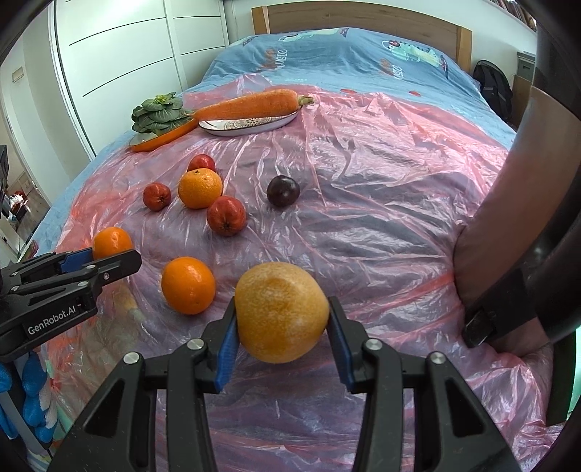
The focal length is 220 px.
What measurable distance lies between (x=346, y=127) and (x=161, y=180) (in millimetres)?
257

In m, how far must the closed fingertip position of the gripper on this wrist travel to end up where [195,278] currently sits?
0.06

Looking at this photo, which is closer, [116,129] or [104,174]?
[104,174]

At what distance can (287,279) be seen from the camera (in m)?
0.10

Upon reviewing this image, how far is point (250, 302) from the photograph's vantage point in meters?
0.09

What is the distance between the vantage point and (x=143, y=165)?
0.28 meters

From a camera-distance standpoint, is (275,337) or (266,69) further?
(266,69)

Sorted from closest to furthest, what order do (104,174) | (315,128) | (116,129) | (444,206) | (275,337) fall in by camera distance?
(275,337)
(444,206)
(315,128)
(104,174)
(116,129)

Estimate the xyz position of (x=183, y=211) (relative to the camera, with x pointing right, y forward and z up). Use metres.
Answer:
(-0.101, 0.208, 0.032)

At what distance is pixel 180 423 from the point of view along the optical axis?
1.59 inches

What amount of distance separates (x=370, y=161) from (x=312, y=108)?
20.1 centimetres

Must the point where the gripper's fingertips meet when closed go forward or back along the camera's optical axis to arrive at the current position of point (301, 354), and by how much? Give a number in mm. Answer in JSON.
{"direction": "back", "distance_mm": 34}

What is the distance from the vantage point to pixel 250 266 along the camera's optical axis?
0.16 metres

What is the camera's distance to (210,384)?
6.2 cm

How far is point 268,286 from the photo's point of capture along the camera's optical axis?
94 mm

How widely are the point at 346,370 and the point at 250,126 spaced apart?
12.74 inches

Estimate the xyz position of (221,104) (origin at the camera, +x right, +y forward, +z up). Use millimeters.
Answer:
(-106, 319, 239)

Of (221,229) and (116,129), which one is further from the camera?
(116,129)

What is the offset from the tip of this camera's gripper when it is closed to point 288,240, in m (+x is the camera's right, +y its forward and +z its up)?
(0.003, 0.040, 0.039)

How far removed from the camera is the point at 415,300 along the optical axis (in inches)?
4.99

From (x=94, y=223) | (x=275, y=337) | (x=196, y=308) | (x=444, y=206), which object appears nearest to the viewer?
(x=275, y=337)

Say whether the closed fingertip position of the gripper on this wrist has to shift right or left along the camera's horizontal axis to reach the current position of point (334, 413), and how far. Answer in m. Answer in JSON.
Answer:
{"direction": "right", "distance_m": 0.026}

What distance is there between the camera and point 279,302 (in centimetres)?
9.1

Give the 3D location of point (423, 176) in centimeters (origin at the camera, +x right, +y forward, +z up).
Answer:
(13.8, 18.3, 6.7)

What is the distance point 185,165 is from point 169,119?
0.19m

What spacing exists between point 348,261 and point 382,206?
2.51 inches

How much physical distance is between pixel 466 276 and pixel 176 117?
19.99 inches
